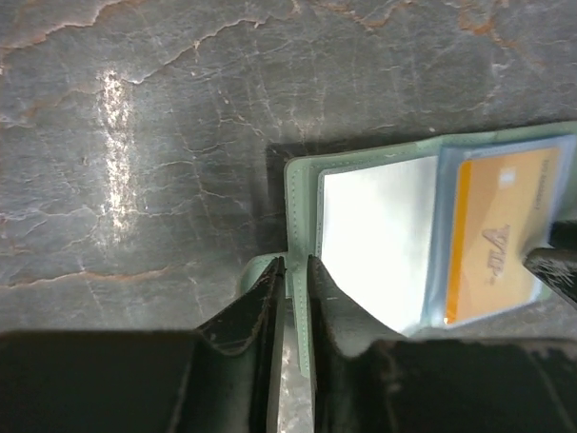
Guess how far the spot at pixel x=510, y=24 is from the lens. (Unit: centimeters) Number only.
15.5
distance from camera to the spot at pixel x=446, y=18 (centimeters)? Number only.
14.8
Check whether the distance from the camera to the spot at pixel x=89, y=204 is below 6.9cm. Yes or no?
No
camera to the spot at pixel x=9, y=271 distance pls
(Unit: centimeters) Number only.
14.6
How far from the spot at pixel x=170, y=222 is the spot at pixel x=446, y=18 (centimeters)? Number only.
13.9
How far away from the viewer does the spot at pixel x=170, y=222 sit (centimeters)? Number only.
15.3
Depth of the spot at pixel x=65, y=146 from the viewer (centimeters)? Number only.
13.5
